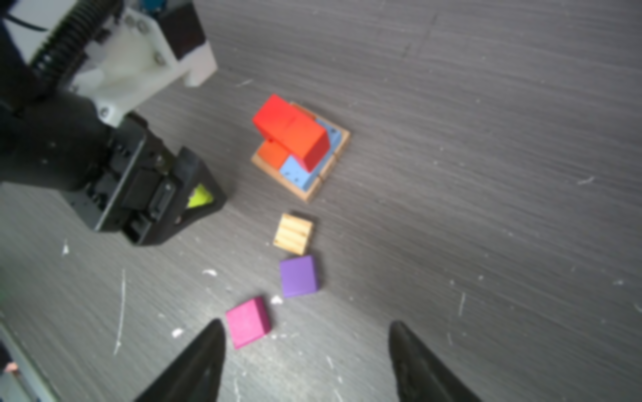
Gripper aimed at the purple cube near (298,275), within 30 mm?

No.

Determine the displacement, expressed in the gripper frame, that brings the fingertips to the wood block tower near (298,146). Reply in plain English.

The fingertips need to go 5 mm to the left, 45 mm up and 113 mm forward.

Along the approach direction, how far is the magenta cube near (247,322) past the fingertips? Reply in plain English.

Roughly 68 mm ahead of the tips.

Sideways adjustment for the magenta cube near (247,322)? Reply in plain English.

Just about 50 mm to the left.

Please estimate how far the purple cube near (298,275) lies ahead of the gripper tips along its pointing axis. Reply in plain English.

Around 86 mm to go.

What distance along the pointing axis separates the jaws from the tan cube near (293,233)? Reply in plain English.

110 mm along the approach axis.

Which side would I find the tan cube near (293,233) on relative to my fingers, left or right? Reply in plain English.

Left for the tan cube near (293,233).

